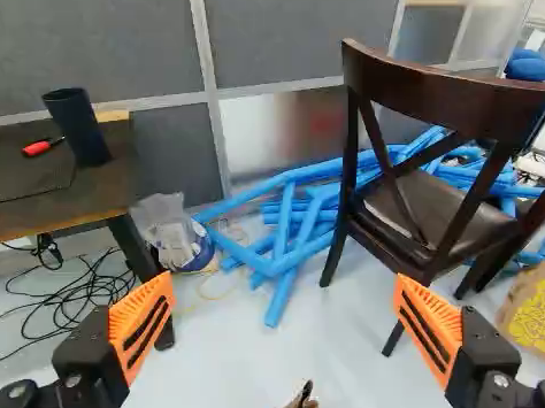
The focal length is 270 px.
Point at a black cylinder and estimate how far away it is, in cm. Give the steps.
Location: (68, 104)
Edges: (63, 134), (95, 118)
Apparent size = √((95 − 63)² + (134 − 118)²) = 36 px
Physical size ≈ 8.0 cm
Depth = focal length × physical size ÷ apparent size = 270 × 8.0 ÷ 36 = 60.0 cm
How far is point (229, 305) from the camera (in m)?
1.14
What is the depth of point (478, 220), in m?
0.86
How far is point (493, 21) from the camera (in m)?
1.36
